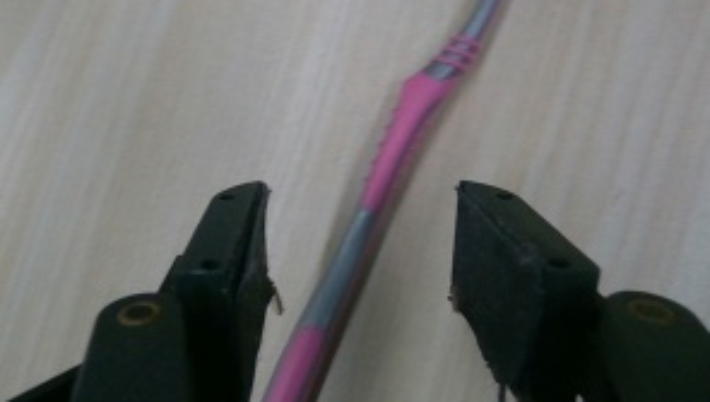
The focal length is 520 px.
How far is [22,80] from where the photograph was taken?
0.504ft

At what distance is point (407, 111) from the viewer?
13.5 cm

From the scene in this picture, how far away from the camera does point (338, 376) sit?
0.446 ft

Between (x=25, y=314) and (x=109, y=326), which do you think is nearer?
(x=109, y=326)

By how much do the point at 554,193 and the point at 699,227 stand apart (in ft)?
0.112

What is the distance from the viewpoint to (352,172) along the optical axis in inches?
5.56

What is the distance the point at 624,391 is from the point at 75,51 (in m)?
0.162

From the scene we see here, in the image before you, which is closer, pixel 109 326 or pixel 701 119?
pixel 109 326

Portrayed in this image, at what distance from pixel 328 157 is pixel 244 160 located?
2.4 centimetres

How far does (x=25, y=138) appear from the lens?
0.152 metres

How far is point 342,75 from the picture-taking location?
0.144 metres

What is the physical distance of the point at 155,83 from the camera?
5.88 inches

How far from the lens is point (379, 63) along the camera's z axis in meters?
0.144

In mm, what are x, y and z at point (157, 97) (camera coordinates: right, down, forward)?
(-58, -30, 149)

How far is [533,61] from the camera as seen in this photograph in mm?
140

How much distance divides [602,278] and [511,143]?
0.040 meters

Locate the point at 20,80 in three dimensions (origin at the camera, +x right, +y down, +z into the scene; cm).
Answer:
(-10.4, -3.7, 15.4)

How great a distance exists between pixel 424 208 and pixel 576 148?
41 mm

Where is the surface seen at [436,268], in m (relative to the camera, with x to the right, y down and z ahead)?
(0.021, 0.017, 0.137)

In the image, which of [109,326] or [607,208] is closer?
[109,326]
